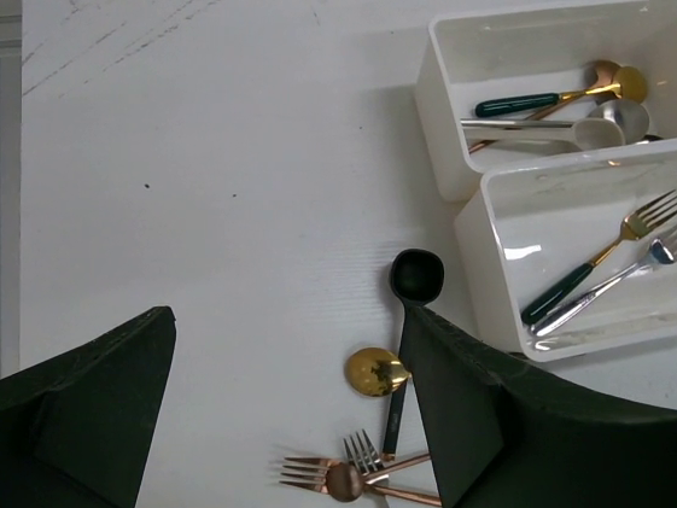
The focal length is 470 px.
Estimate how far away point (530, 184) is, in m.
0.376
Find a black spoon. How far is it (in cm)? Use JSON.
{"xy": [418, 269], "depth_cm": 40.8}
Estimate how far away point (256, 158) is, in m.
0.444
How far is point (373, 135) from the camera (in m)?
0.456
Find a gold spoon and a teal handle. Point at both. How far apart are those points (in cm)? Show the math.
Gold spoon: at (375, 372), depth: about 39.5 cm
Teal handle: at (501, 106), depth: about 45.4 cm
Difference across the image: about 27.5 cm
Depth difference = 45.4 - 39.5 = 5.9 cm
Straight-line distance = sqrt(difference across the image^2 + depth difference^2) = sqrt(27.5^2 + 5.9^2) = 28.1 cm
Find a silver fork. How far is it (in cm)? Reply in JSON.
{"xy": [667, 246], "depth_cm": 43.4}
